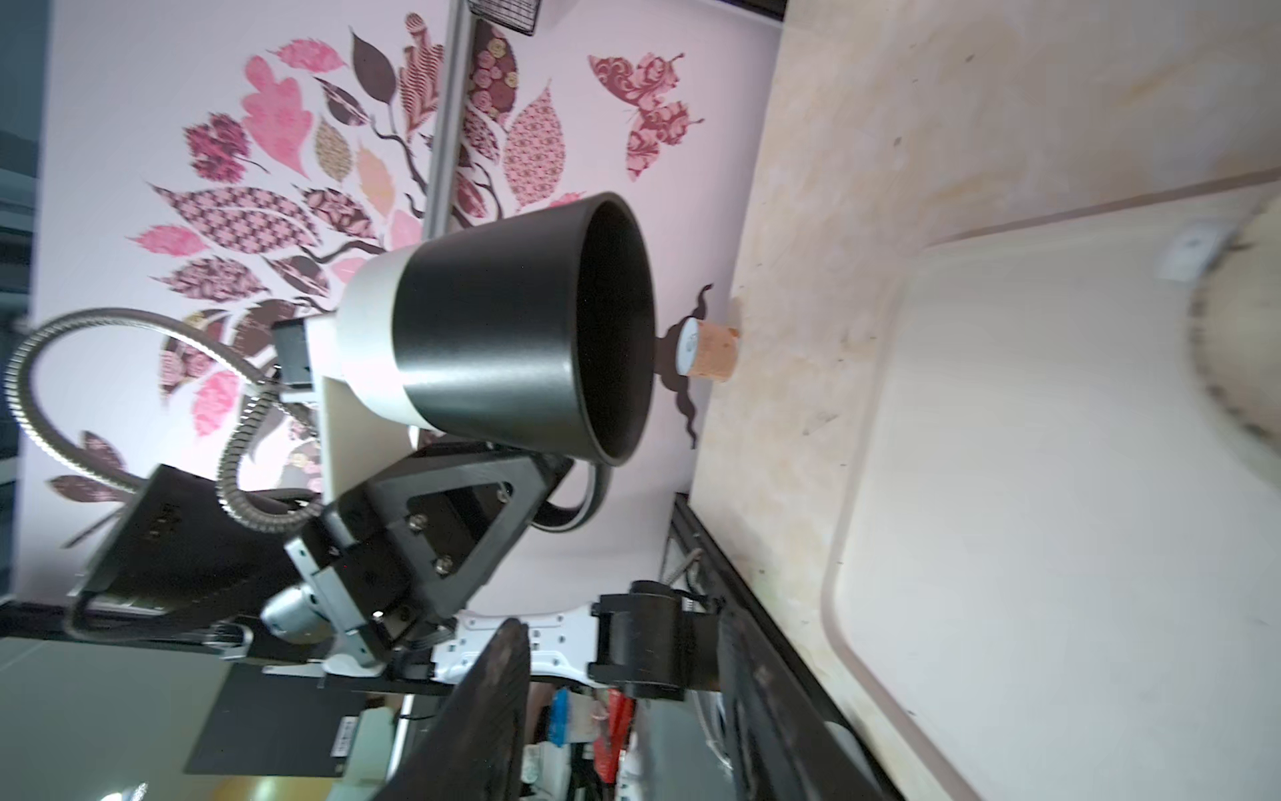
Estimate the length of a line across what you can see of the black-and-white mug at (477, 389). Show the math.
True span ≈ 11.4 cm
Endpoints: (380, 415), (653, 343)
Span in pixels = √((653 - 380)² + (415 - 343)²) = 282 px
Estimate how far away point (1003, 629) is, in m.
0.221
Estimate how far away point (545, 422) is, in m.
0.140
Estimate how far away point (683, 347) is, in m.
0.633
